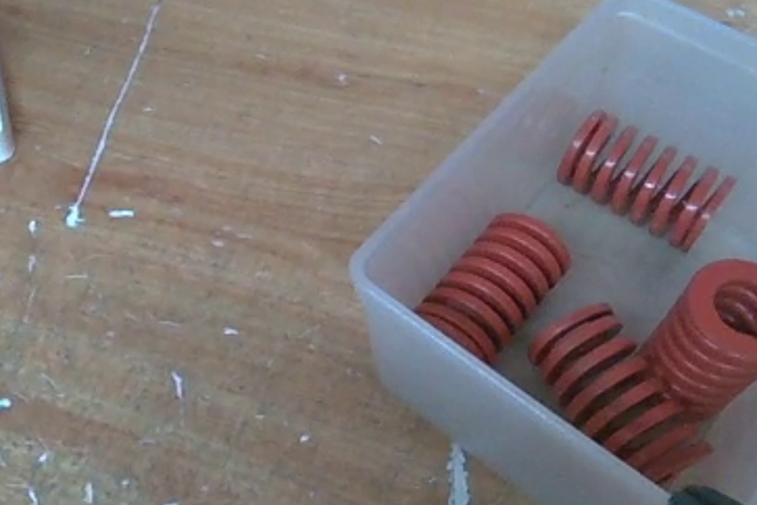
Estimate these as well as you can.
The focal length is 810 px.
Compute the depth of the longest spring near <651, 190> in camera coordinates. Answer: about 0.271 meters
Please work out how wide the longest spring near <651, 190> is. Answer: about 0.026 meters
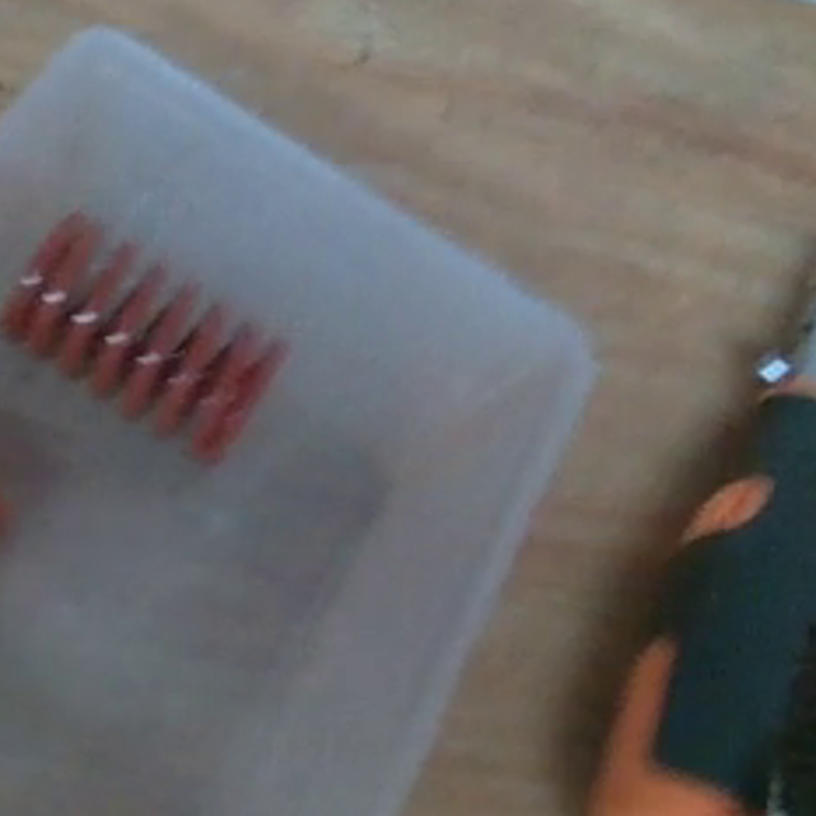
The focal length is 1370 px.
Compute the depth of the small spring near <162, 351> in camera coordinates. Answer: about 0.264 meters
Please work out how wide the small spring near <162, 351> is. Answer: about 0.027 meters
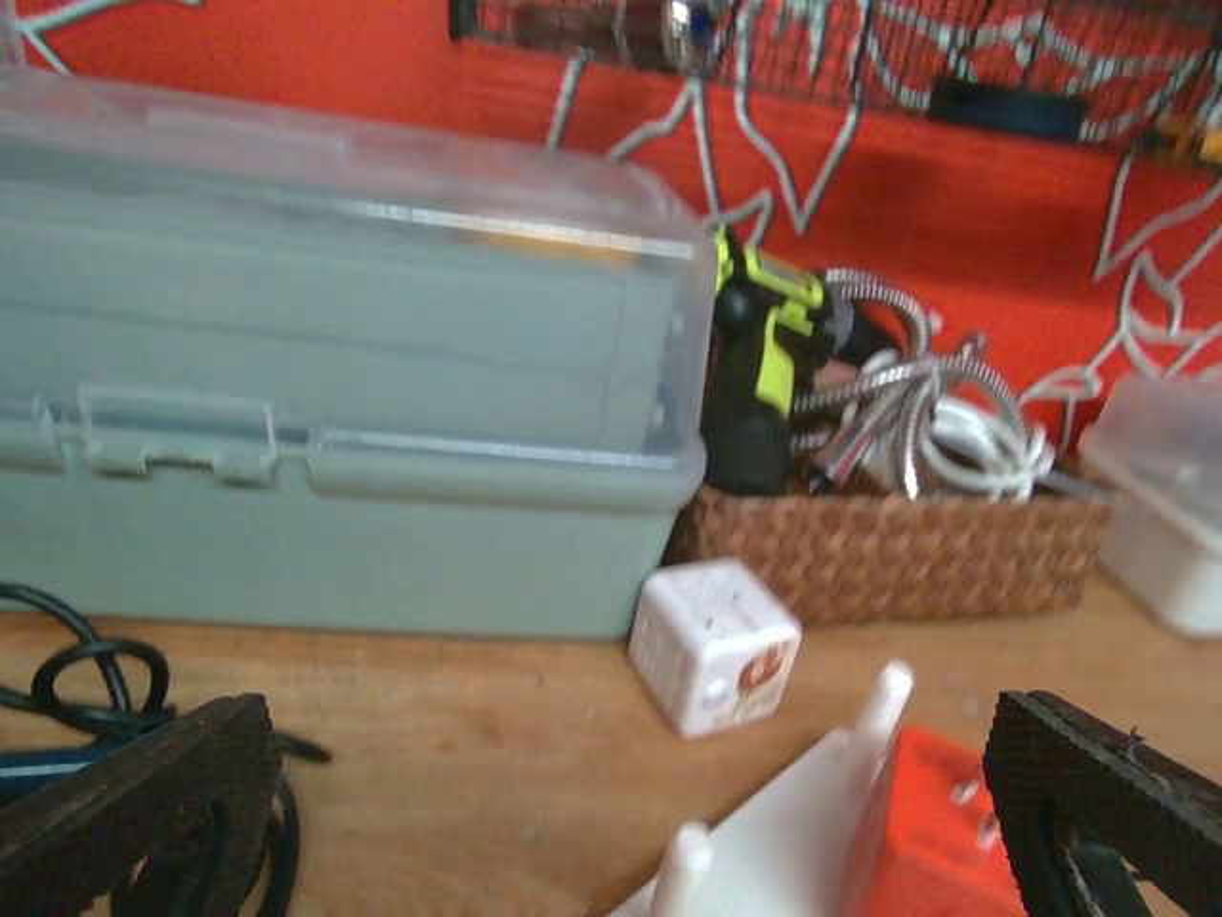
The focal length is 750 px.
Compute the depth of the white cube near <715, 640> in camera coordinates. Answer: about 0.318 meters
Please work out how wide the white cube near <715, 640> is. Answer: about 0.074 meters
